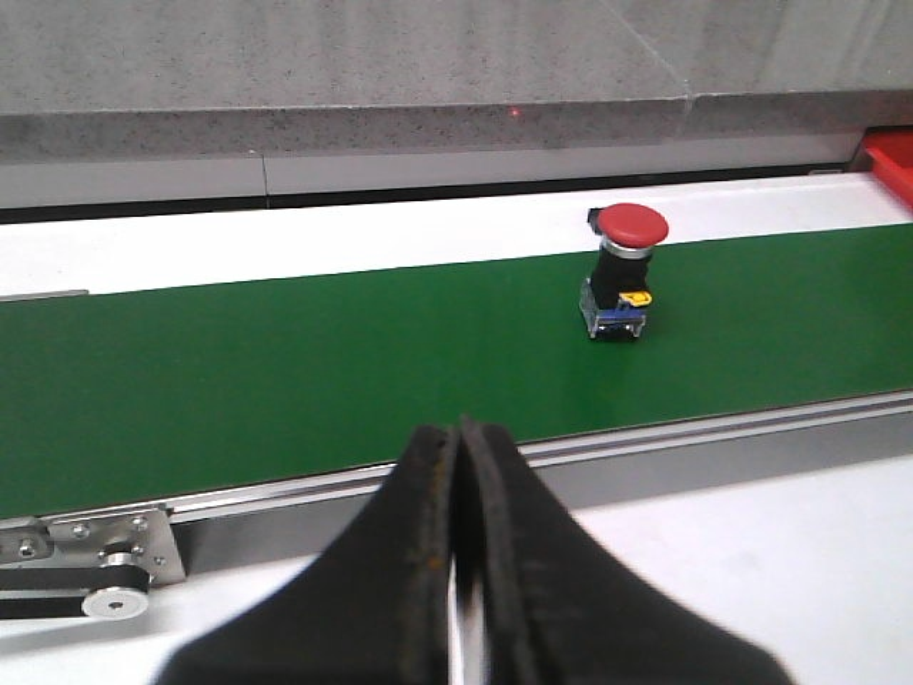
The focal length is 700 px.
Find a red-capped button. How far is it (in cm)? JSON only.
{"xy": [629, 224], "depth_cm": 38.1}
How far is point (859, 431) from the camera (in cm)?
46.2
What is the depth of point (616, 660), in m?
0.053
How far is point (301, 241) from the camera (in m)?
0.581
